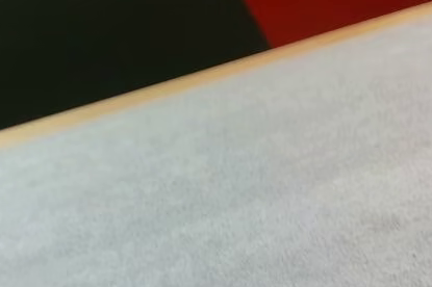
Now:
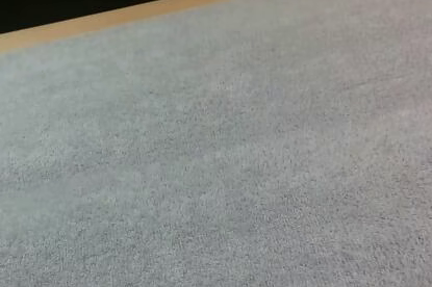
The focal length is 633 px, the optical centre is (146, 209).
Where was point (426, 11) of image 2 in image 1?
[353, 90]
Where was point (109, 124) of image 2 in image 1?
[87, 210]
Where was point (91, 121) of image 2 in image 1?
[70, 209]
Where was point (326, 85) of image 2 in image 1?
[272, 162]
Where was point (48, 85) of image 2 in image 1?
[30, 180]
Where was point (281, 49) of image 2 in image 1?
[232, 132]
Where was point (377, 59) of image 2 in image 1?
[313, 136]
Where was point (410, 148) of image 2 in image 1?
[345, 211]
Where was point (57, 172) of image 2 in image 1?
[43, 257]
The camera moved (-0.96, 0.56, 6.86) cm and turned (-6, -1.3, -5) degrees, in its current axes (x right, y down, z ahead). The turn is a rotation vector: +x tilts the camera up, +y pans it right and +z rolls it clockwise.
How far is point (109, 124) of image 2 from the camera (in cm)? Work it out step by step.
Same point in image 1: (87, 210)
Lens distortion: small
Corrected for the turn = (87, 210) rotated by (6, 1.3, 5) degrees = (104, 139)
Parallax in y = 139 − 124 = 15 px
Pixels from centre = 139 − 209 = -70 px
Depth = (focal length × move down − pixels from centre × move ahead) / parallax = (633 × 0.56 − (-70) × 6.86) / 15 = (354.48 − (-480.2)) / 15 = 834.68 / 15 = 55.6 cm
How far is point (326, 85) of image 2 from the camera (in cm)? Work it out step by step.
Same point in image 1: (272, 162)
Lens distortion: small
Corrected for the turn = (272, 162) rotated by (6, 1.3, 5) degrees = (295, 106)
Parallax in x = 295 − 326 = -31 px
Pixels from centre = 295 − 146 = 149 px
Depth = (focal length × move right − pixels from centre × move ahead) / parallax = (633 × (-0.96) − 149 × 6.86) / (-31) = (-607.68 − 1022.14) / (-31) = -1629.82 / (-31) = 52.6 cm
